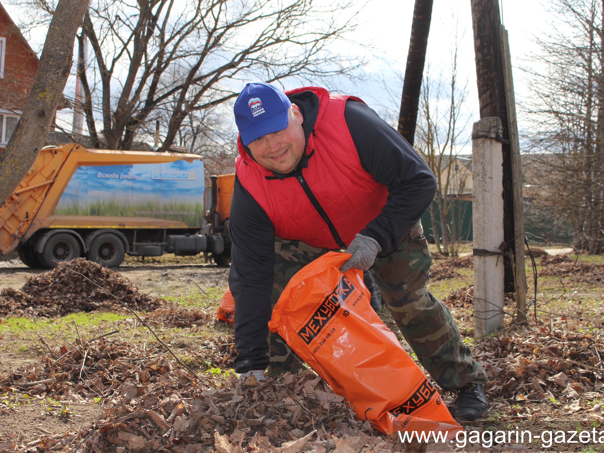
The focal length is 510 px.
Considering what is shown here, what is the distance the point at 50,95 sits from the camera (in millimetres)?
3306

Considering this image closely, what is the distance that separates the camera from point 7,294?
7.16 meters

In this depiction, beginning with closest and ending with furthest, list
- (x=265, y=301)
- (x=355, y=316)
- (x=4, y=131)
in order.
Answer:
(x=355, y=316)
(x=265, y=301)
(x=4, y=131)

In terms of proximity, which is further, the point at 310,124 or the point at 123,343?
the point at 123,343

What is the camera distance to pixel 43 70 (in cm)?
331

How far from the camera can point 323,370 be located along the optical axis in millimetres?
2455

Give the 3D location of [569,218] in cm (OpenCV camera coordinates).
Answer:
(845, -25, 1596)

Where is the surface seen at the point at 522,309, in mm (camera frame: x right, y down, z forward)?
(2080, 785, 4759)

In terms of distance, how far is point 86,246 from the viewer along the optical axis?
1338 cm

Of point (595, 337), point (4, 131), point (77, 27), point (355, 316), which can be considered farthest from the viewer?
point (4, 131)

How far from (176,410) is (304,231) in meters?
1.20

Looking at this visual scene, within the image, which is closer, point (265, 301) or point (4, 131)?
point (265, 301)

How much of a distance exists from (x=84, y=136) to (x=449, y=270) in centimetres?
1329

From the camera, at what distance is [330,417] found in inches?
96.0

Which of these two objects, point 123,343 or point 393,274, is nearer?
point 393,274

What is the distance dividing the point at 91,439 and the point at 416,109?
4.71 m

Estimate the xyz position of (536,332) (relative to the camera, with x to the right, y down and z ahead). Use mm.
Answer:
(2023, 918, 4356)

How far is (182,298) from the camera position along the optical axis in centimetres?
871

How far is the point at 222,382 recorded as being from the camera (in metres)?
2.79

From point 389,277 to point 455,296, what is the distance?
4858 mm

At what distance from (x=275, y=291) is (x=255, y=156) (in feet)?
3.10

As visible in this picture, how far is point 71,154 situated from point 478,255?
457 inches

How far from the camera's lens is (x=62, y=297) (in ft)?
24.1
